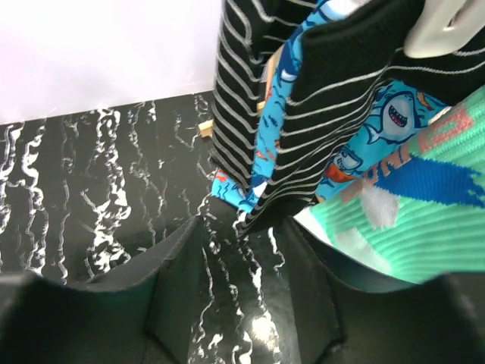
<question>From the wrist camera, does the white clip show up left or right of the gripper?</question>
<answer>The side of the gripper that the white clip is on is the right.</answer>
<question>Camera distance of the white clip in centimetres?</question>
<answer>The camera is separated from the white clip by 7.4 centimeters.</answer>
